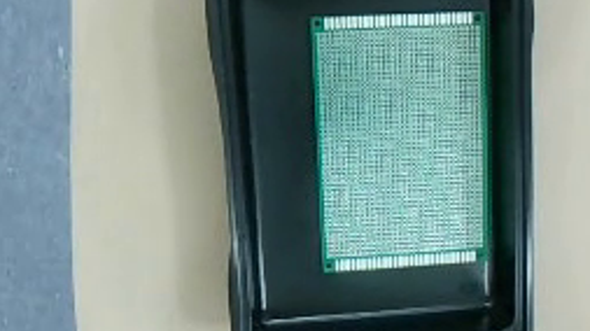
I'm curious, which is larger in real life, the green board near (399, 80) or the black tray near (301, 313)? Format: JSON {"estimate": "black tray"}
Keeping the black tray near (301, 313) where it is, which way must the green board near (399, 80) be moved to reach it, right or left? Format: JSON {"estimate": "left"}
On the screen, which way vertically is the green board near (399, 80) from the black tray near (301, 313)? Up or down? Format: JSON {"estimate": "up"}
